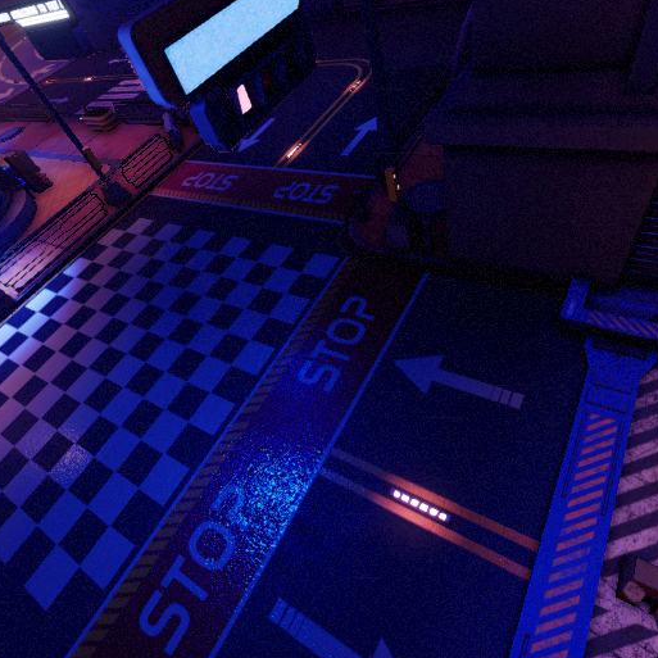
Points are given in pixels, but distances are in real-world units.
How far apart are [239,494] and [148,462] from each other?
2705mm

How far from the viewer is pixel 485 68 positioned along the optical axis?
766 centimetres

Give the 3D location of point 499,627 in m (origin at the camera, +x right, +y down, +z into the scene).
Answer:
(2.68, 4.70, 6.28)

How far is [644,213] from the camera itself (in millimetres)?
7721

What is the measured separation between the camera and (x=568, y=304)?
9.10 metres

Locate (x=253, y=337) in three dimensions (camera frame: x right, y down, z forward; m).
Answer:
(-2.12, 0.27, 11.59)

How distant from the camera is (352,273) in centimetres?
1218

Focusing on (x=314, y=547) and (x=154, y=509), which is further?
(x=154, y=509)

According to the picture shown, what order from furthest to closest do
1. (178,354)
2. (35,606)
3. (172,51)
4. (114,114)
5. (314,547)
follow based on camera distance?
1. (114,114)
2. (178,354)
3. (35,606)
4. (314,547)
5. (172,51)

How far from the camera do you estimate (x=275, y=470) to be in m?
8.92

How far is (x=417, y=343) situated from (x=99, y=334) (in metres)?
10.3

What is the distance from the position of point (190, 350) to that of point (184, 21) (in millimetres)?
8523

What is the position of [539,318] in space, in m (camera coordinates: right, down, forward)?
(4.94, -0.22, 9.57)

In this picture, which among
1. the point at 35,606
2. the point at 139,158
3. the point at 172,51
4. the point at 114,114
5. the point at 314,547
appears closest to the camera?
the point at 172,51

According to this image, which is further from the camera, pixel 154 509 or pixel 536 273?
pixel 536 273

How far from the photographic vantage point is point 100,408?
1142cm

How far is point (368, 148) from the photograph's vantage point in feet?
53.8

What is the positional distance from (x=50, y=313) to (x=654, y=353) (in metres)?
18.0

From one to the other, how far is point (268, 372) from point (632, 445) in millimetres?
7915

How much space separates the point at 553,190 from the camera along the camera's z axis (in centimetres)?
827

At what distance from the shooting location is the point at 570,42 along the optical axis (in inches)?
266

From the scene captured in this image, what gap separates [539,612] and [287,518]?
4583mm

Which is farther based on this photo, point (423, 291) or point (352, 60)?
point (352, 60)
